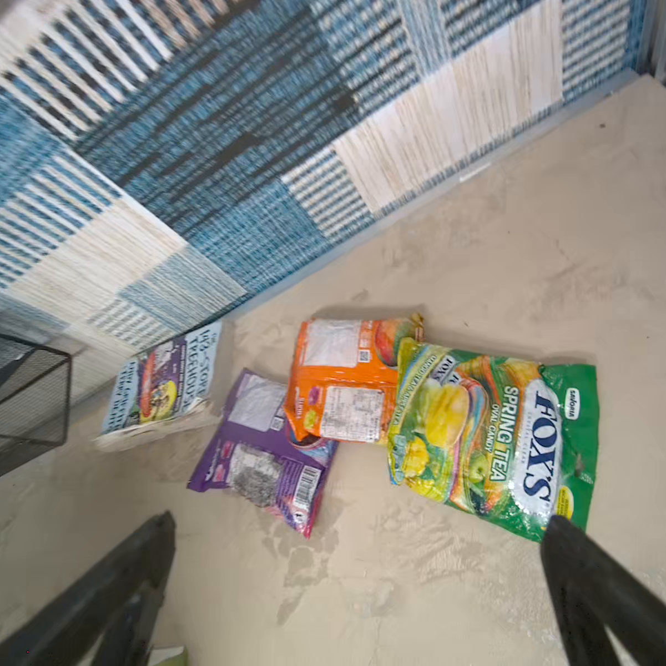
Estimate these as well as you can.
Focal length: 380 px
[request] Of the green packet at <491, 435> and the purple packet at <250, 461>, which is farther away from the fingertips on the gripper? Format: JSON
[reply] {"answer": "purple packet"}
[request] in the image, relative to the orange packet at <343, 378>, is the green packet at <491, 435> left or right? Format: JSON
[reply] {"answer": "right"}
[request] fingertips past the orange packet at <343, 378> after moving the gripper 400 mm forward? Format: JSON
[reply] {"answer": true}
